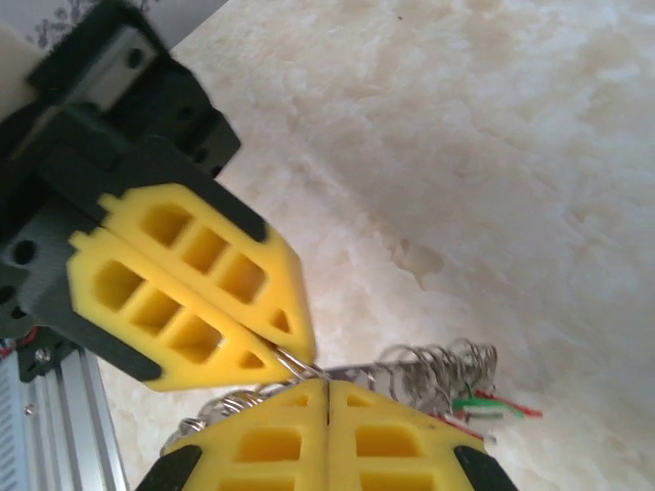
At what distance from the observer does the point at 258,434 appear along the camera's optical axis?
0.071m

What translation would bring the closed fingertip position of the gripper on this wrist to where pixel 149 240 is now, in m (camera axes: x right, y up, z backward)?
(-0.044, 0.038, -0.006)

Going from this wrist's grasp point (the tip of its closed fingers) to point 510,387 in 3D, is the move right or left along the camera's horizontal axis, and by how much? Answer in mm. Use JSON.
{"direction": "right", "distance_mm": 107}

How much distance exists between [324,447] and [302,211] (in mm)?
300

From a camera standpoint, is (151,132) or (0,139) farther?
(151,132)

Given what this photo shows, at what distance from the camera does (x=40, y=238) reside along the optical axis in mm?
100

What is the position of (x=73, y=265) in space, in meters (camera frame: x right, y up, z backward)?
(-0.063, -0.004, -0.098)

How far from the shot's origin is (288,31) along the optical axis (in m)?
0.490

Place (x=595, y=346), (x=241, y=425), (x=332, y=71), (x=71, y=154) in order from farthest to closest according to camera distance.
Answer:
(x=332, y=71), (x=595, y=346), (x=71, y=154), (x=241, y=425)

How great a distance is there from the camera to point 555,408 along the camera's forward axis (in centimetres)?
22.3

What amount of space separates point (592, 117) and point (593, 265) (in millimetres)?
118

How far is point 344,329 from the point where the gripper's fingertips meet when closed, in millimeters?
200

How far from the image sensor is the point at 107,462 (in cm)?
31.9

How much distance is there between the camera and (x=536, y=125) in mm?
304

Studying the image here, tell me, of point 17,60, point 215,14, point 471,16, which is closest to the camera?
point 17,60

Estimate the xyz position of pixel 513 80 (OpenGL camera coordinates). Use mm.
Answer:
(153, 140, -330)

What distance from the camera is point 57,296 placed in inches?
3.89

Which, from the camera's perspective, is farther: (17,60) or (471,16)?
(471,16)

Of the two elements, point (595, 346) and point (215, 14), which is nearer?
point (595, 346)

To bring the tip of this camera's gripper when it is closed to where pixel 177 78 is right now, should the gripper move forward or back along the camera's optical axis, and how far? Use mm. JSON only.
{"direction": "forward", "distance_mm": 38}

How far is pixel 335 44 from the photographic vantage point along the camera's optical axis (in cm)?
44.2

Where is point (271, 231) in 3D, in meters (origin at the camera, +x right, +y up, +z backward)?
(-0.015, 0.005, -0.107)

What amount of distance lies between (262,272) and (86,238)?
44 mm

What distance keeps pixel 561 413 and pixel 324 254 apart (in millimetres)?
191

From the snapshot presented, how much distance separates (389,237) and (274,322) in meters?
0.216

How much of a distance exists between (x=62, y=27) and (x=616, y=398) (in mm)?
740

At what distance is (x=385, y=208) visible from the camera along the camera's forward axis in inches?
12.77
